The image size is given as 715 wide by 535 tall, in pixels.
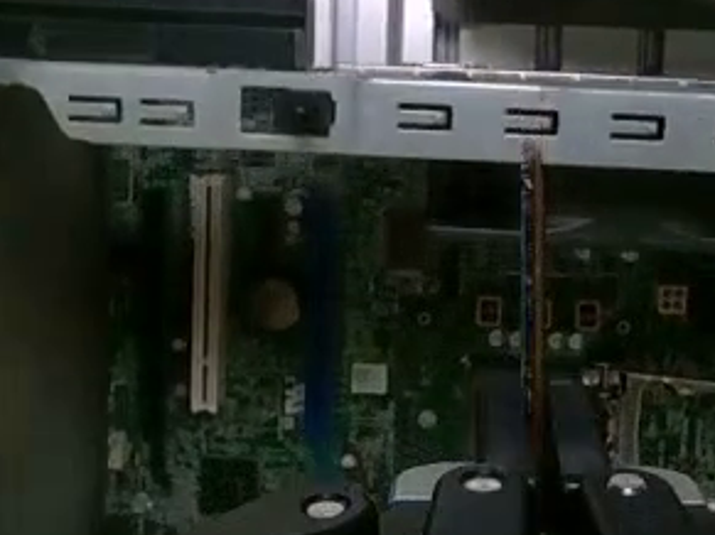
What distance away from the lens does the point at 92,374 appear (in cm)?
36.3

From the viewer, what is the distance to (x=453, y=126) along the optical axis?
0.199 meters

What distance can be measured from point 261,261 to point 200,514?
102 mm

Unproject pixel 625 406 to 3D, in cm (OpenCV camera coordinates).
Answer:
(10.0, 5.2, 36.2)

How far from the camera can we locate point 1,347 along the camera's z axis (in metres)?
0.262

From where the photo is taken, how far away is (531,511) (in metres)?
0.120

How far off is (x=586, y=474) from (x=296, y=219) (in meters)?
0.246

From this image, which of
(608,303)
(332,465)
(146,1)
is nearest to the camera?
(146,1)

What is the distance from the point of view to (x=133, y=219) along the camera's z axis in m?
0.372

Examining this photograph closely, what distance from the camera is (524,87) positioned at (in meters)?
0.196

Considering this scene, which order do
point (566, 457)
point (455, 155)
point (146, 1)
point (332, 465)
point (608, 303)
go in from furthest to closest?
point (332, 465) > point (608, 303) > point (146, 1) > point (455, 155) > point (566, 457)

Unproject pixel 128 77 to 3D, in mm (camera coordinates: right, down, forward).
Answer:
(-47, -40, 203)

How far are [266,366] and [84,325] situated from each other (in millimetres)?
70

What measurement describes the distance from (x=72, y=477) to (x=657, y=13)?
0.865 ft

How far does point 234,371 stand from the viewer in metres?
0.381

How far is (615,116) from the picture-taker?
0.639 ft

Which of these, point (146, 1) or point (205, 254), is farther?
point (205, 254)

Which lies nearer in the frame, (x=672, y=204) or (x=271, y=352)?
(x=672, y=204)

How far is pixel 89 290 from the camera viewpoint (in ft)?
1.143

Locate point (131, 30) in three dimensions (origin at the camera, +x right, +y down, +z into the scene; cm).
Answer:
(-5.1, -5.4, 22.3)

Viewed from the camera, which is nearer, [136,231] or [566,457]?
[566,457]

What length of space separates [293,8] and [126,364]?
19.5 cm

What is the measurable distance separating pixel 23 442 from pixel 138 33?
12.7 cm
